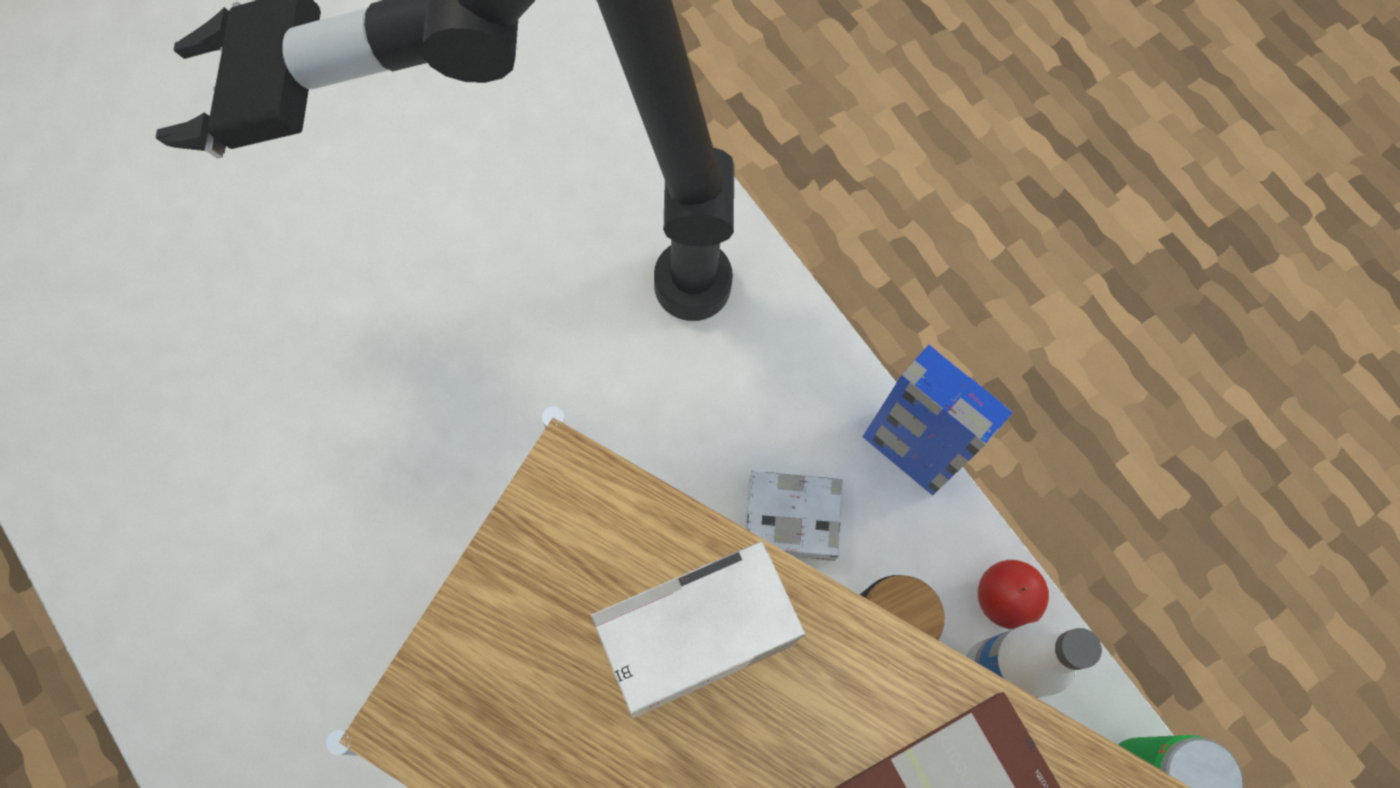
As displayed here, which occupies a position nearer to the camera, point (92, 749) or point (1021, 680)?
point (1021, 680)

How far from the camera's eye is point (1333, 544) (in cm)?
177.1

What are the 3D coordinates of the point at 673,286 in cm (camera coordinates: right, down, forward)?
(-2.7, -10.9, 113.8)

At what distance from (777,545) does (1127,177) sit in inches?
48.68

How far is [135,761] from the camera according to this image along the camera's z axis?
1012 mm

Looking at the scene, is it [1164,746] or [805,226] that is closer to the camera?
[1164,746]

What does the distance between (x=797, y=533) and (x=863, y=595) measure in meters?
0.106

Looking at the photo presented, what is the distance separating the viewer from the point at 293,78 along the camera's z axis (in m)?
0.795

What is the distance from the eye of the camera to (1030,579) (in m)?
1.034

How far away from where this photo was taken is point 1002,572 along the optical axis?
1.041 meters

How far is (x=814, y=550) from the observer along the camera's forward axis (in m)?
1.067

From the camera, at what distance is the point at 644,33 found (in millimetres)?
731

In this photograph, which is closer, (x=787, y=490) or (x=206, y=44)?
(x=206, y=44)

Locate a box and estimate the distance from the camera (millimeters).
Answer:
[697,628], 644 millimeters

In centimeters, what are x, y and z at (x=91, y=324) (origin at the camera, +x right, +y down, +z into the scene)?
(-61.8, -7.1, 114.0)

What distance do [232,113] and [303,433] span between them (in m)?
0.404

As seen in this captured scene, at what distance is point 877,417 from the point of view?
106.2 cm

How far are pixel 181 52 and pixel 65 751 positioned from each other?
1.195 meters
